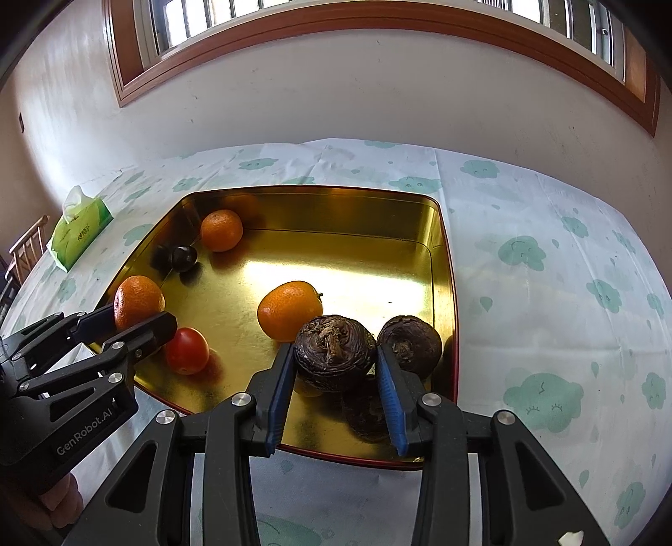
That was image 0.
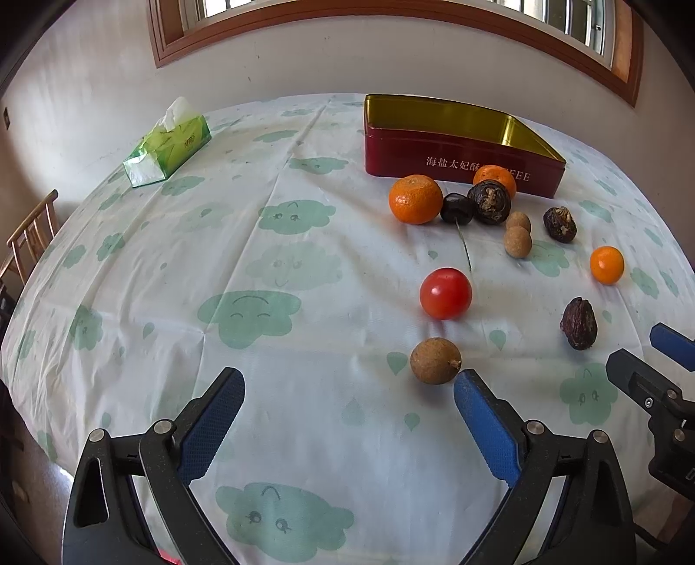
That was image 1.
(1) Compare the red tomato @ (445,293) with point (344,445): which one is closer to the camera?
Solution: point (344,445)
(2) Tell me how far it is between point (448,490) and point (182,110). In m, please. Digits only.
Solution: 0.526
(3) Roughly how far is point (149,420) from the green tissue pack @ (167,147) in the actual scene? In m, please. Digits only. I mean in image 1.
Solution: 0.353
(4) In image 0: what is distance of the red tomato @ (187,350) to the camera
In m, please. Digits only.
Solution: 0.139
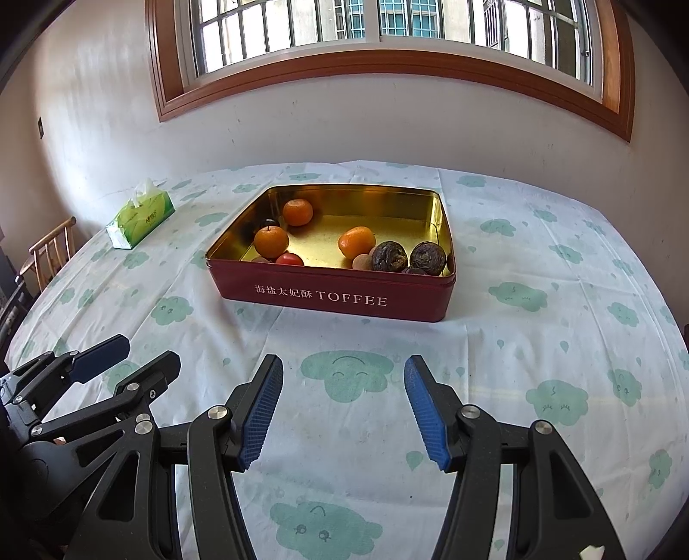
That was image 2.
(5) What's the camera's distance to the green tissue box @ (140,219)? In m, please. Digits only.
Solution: 0.378
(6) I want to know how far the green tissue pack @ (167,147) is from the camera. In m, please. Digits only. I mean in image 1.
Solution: 0.273
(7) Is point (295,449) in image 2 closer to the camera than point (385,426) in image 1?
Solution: No.
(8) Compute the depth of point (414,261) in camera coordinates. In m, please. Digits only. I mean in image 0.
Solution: 0.204
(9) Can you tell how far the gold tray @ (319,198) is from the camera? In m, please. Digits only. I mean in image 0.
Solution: 0.210
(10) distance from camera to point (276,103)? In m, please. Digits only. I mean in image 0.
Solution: 0.460
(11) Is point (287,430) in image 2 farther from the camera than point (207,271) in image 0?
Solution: No.
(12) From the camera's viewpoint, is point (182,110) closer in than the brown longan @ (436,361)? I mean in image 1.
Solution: No.
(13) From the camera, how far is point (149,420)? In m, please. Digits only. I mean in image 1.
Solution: 0.116
